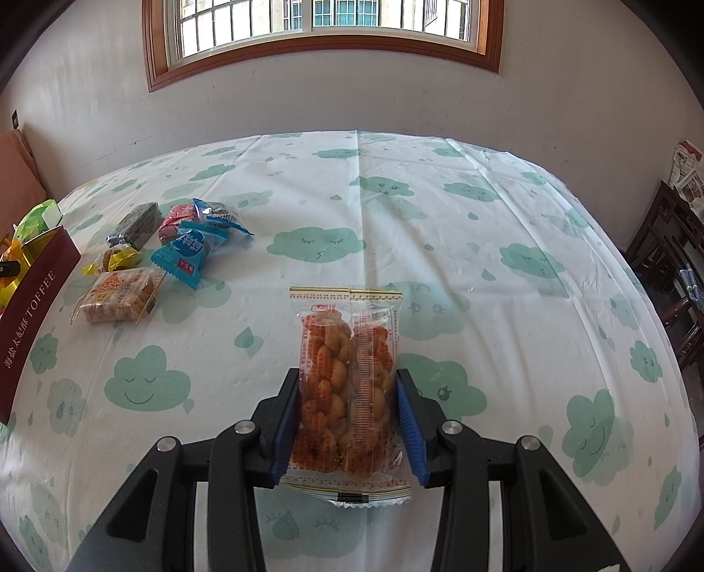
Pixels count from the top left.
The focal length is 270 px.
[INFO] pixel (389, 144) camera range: 14.7in
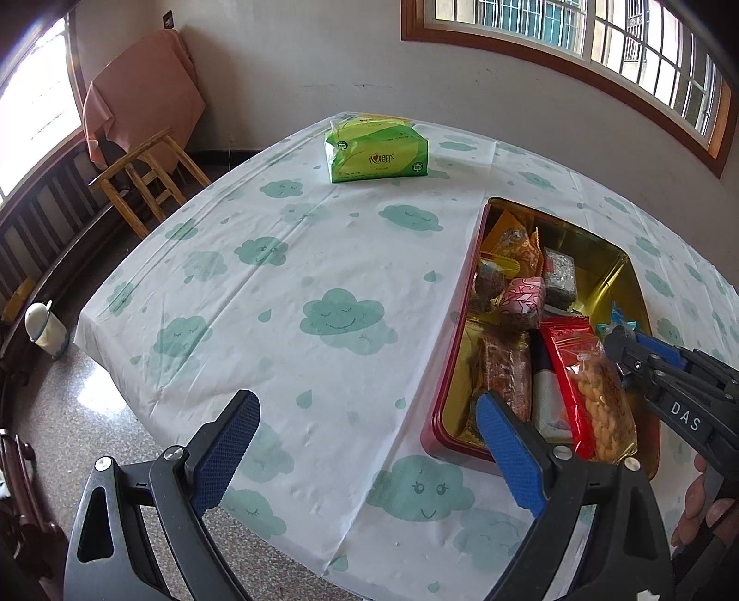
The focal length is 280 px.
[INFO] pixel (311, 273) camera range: 10.2in
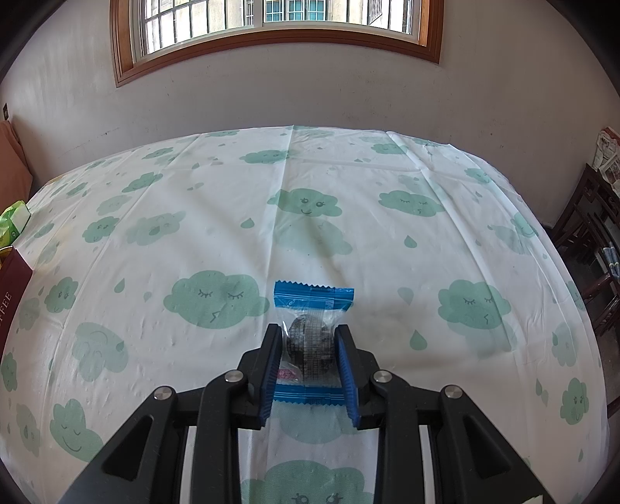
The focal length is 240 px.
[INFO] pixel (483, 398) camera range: 3.8in
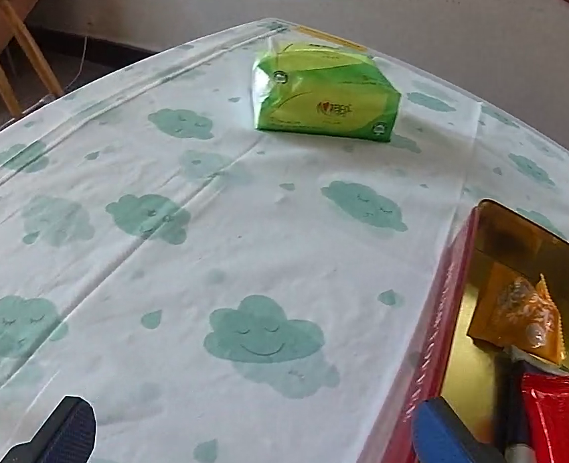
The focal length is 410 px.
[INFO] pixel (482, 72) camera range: 42.3in
